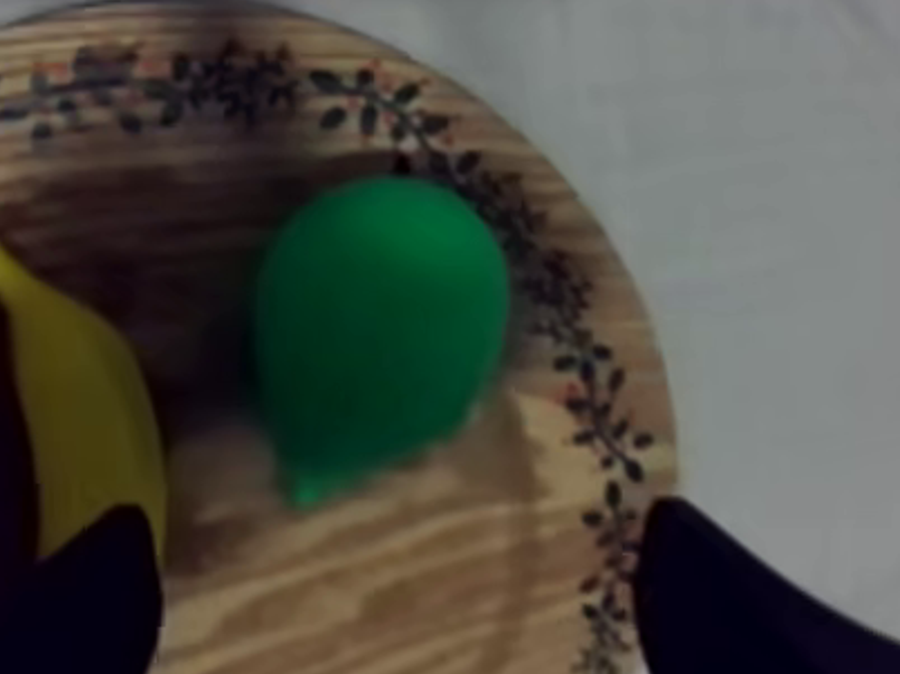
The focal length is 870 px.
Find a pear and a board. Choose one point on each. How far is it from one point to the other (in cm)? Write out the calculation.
Pear: at (377, 337), depth ≈ 17.9 cm
Board: at (171, 77), depth ≈ 20.1 cm
Offset across the image ≈ 8.3 cm
Depth offset = 20.1 − 17.9 = 2.2 cm
Total distance = √(offset across the image² + depth offset²) = √(8.3² + 2.2²) = 8.6 cm
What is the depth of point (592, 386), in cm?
25.1
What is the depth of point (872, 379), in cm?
30.3
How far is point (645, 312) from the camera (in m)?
0.25
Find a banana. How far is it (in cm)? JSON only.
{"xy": [70, 404], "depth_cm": 19.0}
